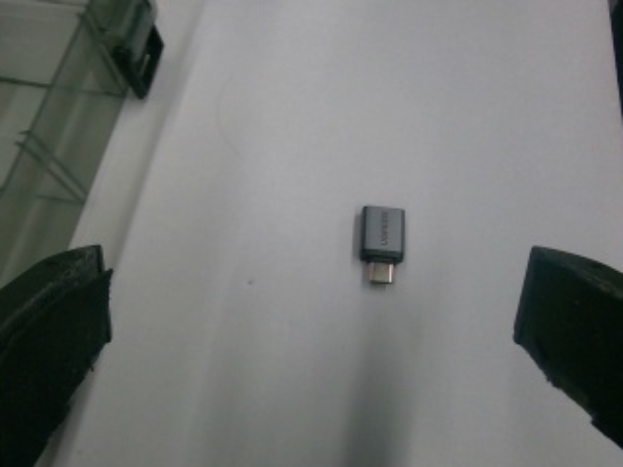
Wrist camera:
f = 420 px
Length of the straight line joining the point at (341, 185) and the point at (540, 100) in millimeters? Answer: around 91 millimeters
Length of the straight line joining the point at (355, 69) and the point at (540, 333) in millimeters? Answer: around 130 millimeters
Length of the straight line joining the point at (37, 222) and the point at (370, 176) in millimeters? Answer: around 114 millimeters
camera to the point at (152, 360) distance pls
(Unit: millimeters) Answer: around 134 millimeters
